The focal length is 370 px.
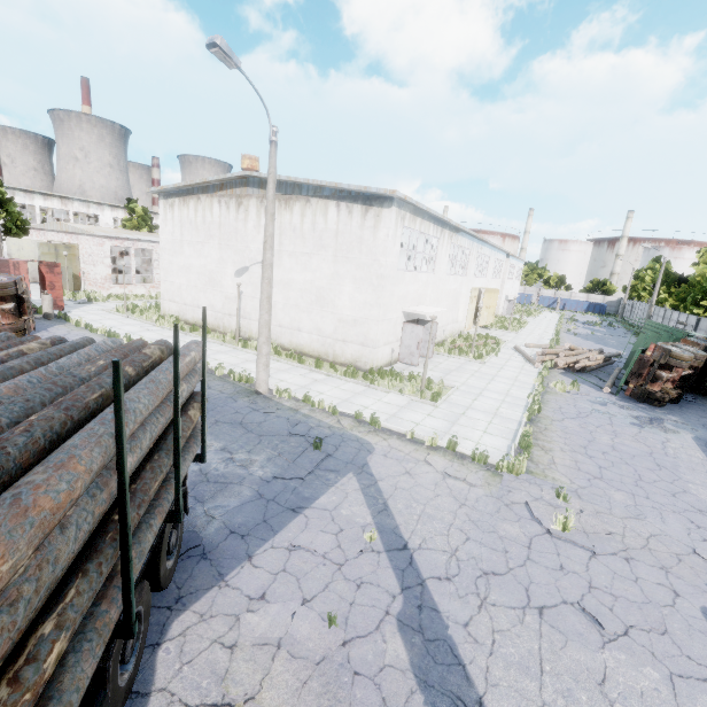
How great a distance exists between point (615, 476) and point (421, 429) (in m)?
5.57

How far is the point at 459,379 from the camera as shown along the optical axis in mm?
18261

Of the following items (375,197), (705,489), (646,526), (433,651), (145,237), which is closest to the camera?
(433,651)

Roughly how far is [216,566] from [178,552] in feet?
2.16

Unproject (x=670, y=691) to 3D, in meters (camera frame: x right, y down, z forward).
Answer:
(4.26, 4.53, 4.92)

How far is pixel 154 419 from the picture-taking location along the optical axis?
397cm

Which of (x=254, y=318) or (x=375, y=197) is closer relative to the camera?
(x=375, y=197)

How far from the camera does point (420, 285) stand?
67.7ft

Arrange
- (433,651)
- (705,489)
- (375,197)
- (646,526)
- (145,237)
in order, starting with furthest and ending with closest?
(145,237) > (375,197) > (705,489) > (646,526) > (433,651)

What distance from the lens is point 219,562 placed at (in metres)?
6.24

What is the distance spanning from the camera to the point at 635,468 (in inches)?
432

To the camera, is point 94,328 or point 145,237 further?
point 145,237

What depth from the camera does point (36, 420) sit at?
2988 millimetres

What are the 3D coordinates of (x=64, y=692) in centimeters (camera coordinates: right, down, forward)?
(-194, 228, 252)

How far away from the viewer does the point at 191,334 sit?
2111cm

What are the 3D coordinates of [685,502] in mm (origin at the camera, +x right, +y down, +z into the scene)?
(8625, 3843, 9464)

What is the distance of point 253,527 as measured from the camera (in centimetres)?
710

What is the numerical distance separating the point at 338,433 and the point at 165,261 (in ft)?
63.4

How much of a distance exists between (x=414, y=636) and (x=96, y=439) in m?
5.11

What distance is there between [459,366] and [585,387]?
650 cm

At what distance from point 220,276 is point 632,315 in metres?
62.9

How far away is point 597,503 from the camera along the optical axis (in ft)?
29.6

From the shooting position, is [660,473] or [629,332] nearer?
[660,473]
